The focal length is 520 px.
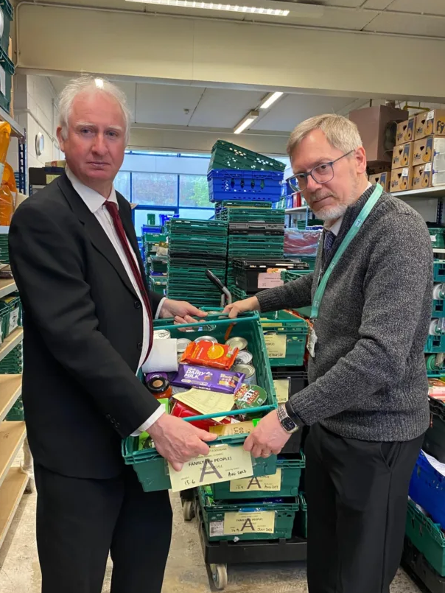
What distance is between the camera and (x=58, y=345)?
1.33 m

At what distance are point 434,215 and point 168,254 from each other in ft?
13.5

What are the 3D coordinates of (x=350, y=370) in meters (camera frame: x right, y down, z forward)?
(0.33, 0.19, 1.34)

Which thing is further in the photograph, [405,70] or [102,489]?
[405,70]

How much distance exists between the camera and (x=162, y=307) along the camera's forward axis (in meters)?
2.06

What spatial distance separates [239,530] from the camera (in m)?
2.40

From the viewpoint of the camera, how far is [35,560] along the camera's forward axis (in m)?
2.53

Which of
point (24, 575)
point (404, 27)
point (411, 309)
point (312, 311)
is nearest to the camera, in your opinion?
point (411, 309)

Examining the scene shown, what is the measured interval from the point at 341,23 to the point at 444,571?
5.50 m

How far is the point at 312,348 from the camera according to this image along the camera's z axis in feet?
5.64

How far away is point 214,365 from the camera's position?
1659 millimetres

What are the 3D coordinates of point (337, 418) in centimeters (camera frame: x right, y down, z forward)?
(34, 37, 156)

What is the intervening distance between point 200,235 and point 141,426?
7.30 feet

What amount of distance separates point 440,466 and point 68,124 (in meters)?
2.00

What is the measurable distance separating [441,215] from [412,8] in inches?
87.2

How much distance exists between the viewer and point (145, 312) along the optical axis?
1.57 m

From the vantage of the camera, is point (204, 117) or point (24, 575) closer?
point (24, 575)

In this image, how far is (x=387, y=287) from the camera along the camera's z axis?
1.35 meters

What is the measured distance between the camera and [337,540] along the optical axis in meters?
1.69

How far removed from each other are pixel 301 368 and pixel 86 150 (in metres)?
1.60

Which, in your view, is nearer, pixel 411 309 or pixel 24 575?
pixel 411 309

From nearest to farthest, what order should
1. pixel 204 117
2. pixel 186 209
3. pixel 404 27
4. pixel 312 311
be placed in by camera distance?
pixel 312 311 → pixel 404 27 → pixel 204 117 → pixel 186 209

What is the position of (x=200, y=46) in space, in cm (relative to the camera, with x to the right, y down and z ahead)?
(-24, -269, 583)
